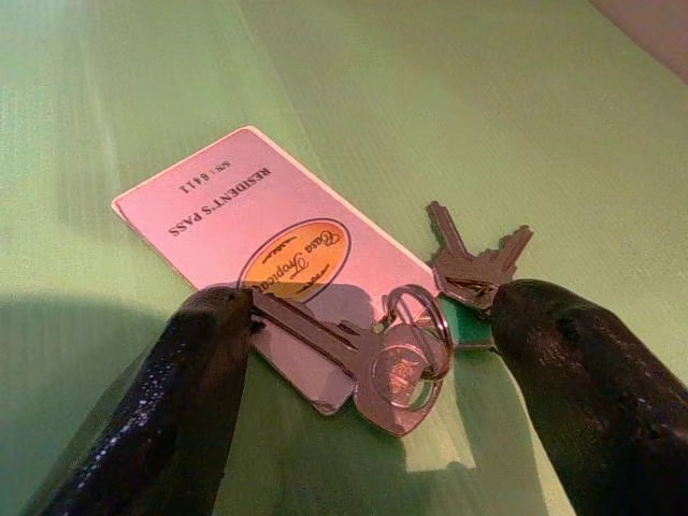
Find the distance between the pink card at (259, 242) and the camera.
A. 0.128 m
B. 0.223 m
A
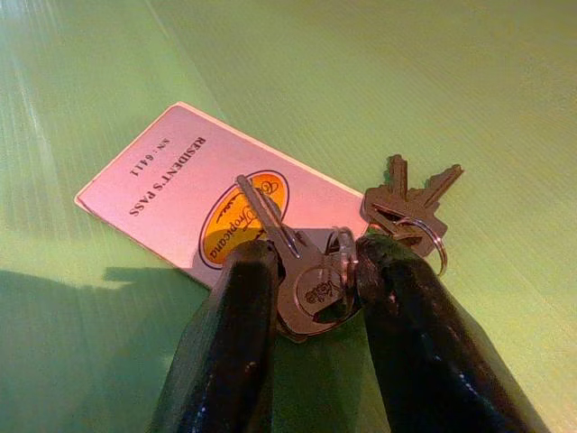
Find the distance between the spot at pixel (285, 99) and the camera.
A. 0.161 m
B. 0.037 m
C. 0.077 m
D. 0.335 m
A
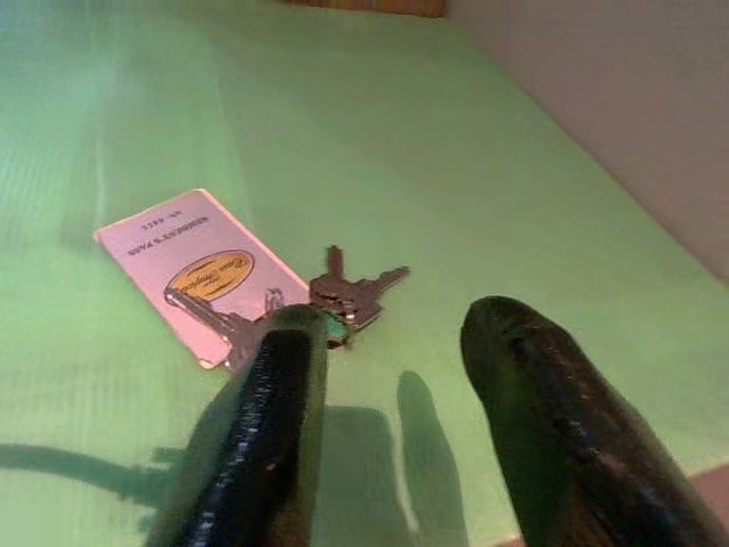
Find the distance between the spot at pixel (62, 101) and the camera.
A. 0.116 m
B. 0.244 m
B
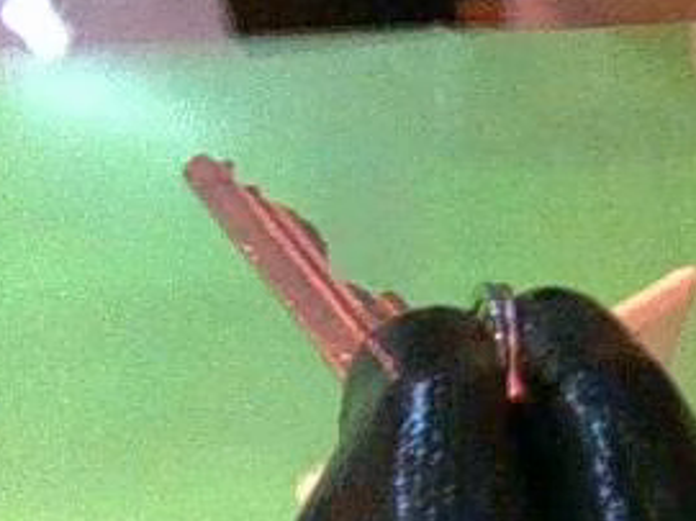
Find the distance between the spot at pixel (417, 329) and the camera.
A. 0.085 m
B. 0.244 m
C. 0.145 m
A
